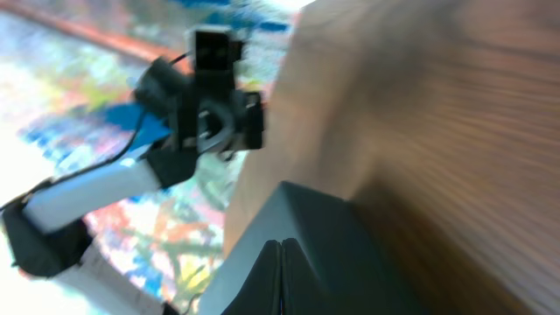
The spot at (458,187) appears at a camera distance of 19.3 cm.
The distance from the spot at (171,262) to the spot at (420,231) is 149.0 cm.
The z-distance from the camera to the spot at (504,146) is 17.3 cm.
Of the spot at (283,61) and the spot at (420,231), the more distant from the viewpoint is the spot at (283,61).
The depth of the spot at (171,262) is 145.9 cm.
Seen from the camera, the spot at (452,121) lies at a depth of 21.4 cm.
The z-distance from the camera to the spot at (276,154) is 65.8 cm.
